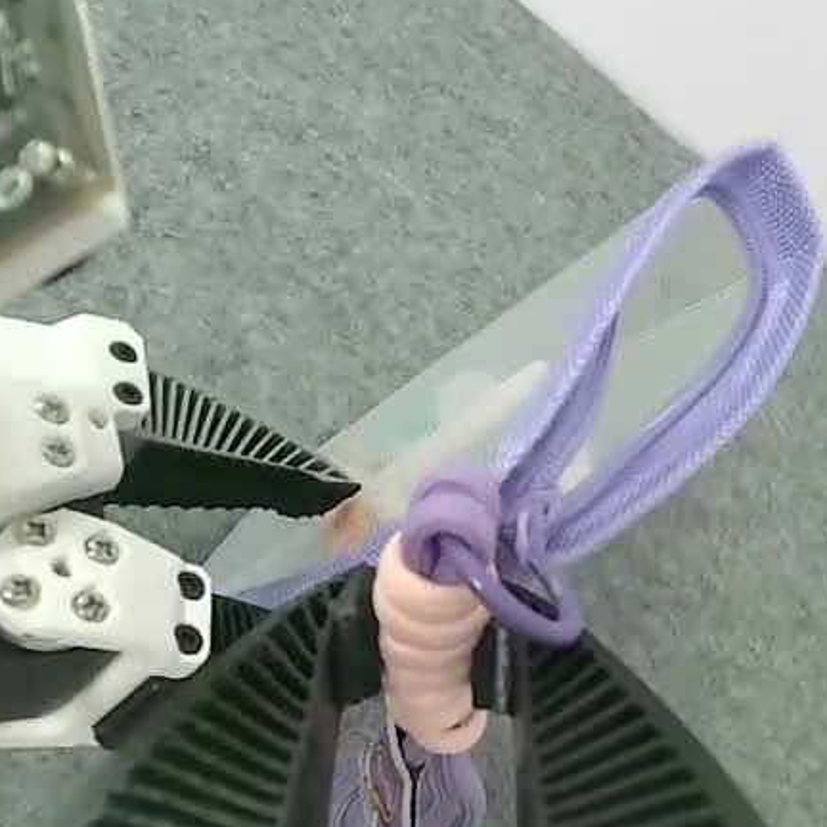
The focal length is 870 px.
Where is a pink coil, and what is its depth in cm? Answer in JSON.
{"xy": [435, 623], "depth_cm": 11.9}
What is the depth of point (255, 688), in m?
0.106
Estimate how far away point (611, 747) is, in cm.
9.4
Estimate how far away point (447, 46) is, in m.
0.464
